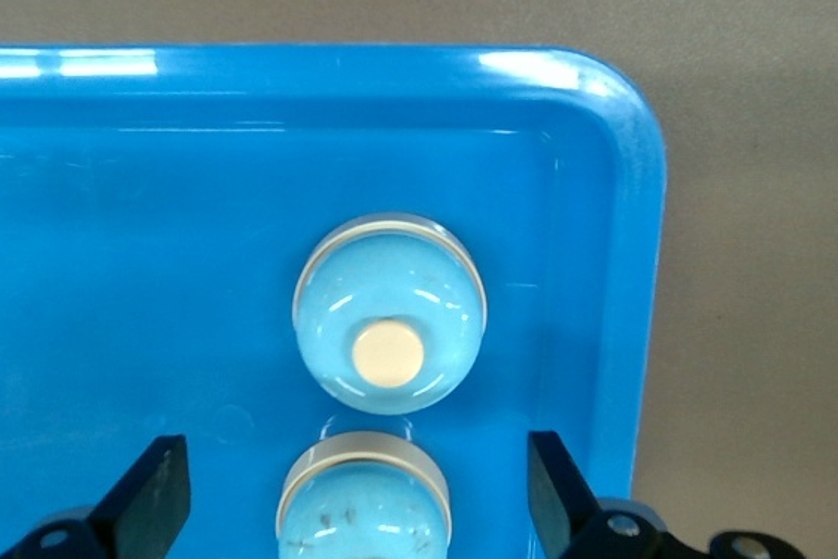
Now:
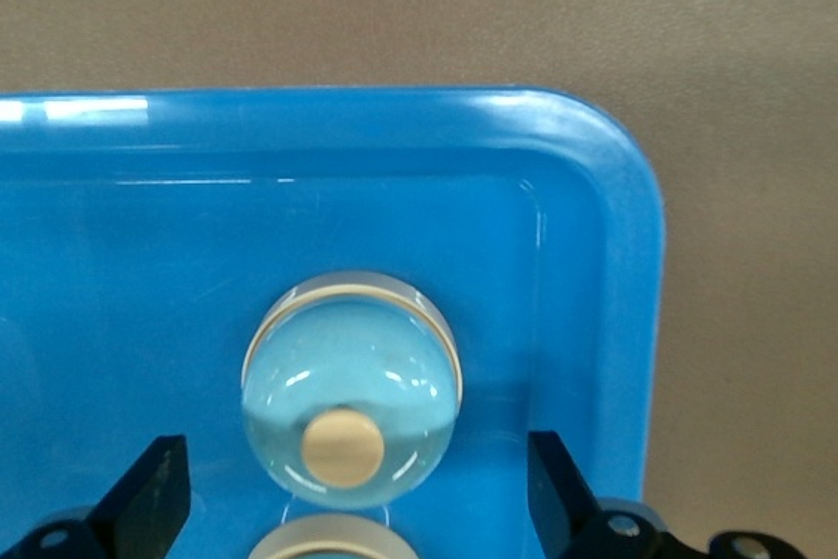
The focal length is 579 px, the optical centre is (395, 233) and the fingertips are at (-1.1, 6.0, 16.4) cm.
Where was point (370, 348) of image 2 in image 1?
[410, 272]
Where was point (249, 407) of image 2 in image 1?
[303, 325]
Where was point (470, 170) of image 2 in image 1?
[496, 123]
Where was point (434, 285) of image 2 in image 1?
[462, 227]
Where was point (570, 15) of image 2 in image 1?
out of view
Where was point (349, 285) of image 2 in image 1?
[389, 221]
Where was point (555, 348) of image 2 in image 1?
[565, 305]
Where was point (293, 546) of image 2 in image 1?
[329, 457]
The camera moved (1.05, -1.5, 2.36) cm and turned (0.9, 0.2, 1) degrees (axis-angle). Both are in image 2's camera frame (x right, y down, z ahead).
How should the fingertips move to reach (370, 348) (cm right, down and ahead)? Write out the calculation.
Same point in image 1: (410, 272)
Lens distortion: small
With the camera's turn undone = (410, 272) rotated by (-0.9, -0.2, -1) degrees = (409, 281)
Disparity in y = 281 - 348 = -67 px
Pixels from centre = 281 - 233 = 48 px
Depth = (focal length × move down - pixels from centre × move ahead) / disparity = (579 × (-1.5) - 48 × 2.36) / (-67) = (-868.5 - 113.28) / (-67) = -981.78 / (-67) = 14.7 cm
Right of the camera = (x - centre x) × depth / focal length = (370 - 395) × 14.7 / 579 = -0.6 cm
Down from the camera = (y - centre y) × depth / focal length = (348 - 233) × 14.7 / 579 = 2.9 cm
From the fingertips = (right, down, depth) - fingertips = (-0.6, 2.9, 14.7) - (-1.1, 6.0, 16.4) = (0.5, -3.1, -1.7) cm
Would closing now pinch that exact spot? no
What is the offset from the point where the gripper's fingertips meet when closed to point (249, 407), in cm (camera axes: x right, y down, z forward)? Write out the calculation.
Same point in image 1: (303, 325)
Lens distortion: small
With the camera's turn undone = (303, 325) rotated by (-0.9, -0.2, -1) degrees = (302, 336)
Disparity in y = 336 - 407 = -71 px
Pixels from centre = 336 - 233 = 103 px
Depth = (focal length × move down - pixels from centre × move ahead) / disparity = (579 × (-1.5) - 103 × 2.36) / (-71) = (-868.5 - 243.08) / (-71) = -1111.58 / (-71) = 15.7 cm
Right of the camera = (x - centre x) × depth / focal length = (249 - 395) × 15.7 / 579 = -4.0 cm
Down from the camera = (y - centre y) × depth / focal length = (407 - 233) × 15.7 / 579 = 4.7 cm
From the fingertips = (right, down, depth) - fingertips = (-4.0, 4.7, 15.7) - (-1.1, 6.0, 16.4) = (-2.9, -1.3, -0.7) cm
Would closing now pinch that exact spot? maybe
